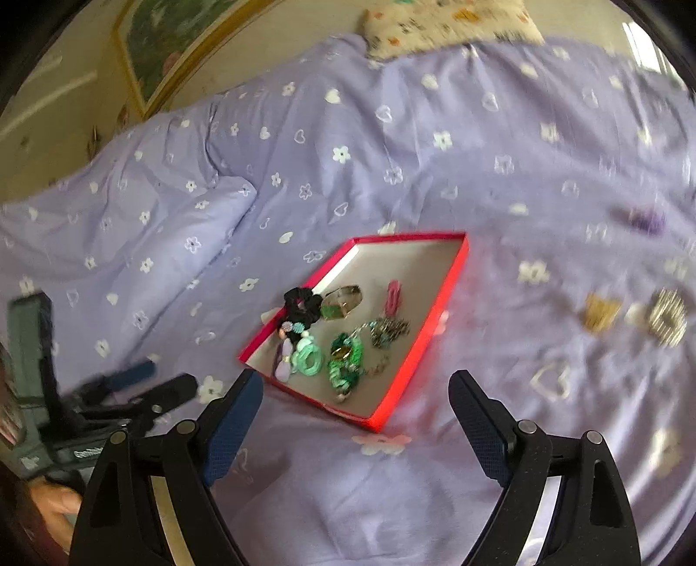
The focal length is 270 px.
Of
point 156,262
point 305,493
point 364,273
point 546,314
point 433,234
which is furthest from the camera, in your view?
point 156,262

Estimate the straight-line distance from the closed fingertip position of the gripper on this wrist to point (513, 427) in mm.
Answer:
80

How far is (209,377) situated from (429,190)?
1.678ft

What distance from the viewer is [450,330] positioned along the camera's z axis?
0.259 meters

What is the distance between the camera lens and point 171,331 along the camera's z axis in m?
0.473

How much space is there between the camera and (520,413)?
16.0 cm

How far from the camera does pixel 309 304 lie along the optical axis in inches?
14.35

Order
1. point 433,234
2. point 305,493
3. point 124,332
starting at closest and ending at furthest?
point 305,493 → point 433,234 → point 124,332

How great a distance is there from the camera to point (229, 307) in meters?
0.464

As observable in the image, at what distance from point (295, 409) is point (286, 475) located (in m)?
0.072

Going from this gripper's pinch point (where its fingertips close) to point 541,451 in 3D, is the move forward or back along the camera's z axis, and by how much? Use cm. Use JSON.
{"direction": "back", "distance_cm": 7.5}

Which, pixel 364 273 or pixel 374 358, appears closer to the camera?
pixel 374 358

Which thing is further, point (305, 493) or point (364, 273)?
point (364, 273)

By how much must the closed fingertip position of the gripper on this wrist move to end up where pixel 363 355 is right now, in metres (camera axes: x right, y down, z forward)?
(0.009, 0.024, 0.149)

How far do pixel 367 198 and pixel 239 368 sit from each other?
0.425m

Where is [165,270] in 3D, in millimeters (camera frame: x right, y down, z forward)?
(-477, -72, 556)

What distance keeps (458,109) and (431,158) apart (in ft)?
0.448

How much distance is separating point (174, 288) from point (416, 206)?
1.992ft

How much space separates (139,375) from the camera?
18.9 centimetres

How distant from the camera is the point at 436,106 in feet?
1.487

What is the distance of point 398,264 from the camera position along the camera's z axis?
0.389 metres

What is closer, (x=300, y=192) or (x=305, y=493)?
(x=305, y=493)

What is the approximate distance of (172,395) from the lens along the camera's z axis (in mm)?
131

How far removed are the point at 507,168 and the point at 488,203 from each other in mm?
128

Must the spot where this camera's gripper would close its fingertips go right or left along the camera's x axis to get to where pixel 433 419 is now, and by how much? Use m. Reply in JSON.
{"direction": "right", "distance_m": 0.062}

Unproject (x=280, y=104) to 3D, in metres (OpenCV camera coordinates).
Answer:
(-0.196, -0.521, 0.561)

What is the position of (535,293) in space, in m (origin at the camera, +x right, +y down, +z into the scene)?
(0.201, -0.005, 0.248)
